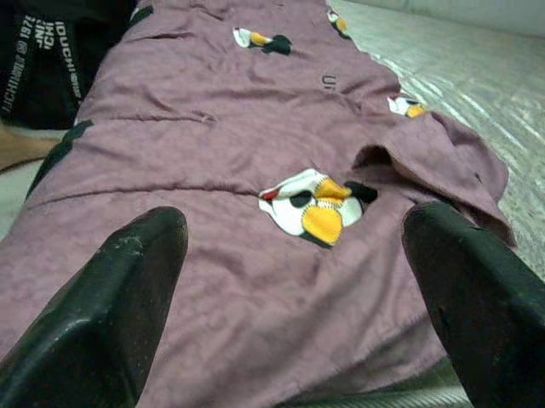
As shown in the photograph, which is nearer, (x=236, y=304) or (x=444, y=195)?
(x=236, y=304)

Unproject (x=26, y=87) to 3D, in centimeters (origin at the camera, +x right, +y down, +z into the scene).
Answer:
(-67.3, -31.3, 93.6)

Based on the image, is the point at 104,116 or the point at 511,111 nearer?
the point at 104,116

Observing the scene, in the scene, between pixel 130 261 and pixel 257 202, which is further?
pixel 257 202

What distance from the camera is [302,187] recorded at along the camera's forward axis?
0.32 meters

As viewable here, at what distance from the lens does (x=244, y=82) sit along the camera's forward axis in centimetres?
53.7

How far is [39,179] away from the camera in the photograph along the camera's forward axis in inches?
13.90

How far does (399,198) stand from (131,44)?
21.30 inches

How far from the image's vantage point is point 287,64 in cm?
61.0

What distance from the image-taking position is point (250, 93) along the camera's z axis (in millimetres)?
476

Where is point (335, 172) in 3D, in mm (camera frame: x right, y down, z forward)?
(62, -32, 361)

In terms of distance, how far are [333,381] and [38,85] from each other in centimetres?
108.9

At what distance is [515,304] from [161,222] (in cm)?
7.6

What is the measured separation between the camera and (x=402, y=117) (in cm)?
51.8

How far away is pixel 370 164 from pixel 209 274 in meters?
0.17

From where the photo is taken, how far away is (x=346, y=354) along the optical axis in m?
0.20

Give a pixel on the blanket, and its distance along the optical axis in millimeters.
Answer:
(256,170), 341 millimeters

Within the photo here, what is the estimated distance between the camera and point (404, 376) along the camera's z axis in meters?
0.23
